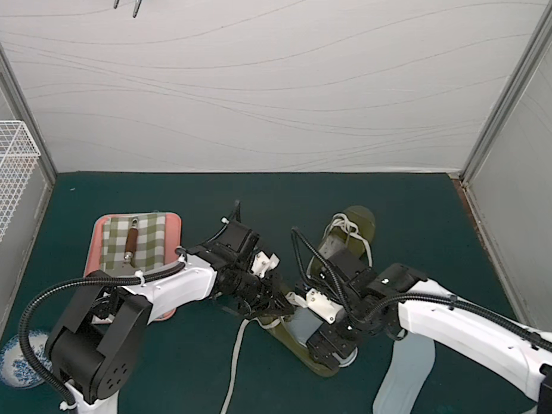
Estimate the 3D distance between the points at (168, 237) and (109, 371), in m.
0.62
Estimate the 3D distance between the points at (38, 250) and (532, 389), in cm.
102.4
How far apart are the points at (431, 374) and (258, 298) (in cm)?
39.4
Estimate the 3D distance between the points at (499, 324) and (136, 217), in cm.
85.2
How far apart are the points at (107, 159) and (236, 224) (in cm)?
60.1
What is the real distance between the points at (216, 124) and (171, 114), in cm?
11.9
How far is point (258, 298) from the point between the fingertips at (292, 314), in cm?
10.8
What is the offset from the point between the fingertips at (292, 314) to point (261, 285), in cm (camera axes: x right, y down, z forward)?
-6.6, -6.7, -6.0
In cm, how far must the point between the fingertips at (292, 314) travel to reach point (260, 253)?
13.9
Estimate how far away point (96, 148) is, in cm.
117.6
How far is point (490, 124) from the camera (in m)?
1.12
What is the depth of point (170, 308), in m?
0.60
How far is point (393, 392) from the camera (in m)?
0.85
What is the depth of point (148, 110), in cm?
109.0
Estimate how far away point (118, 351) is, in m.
0.49
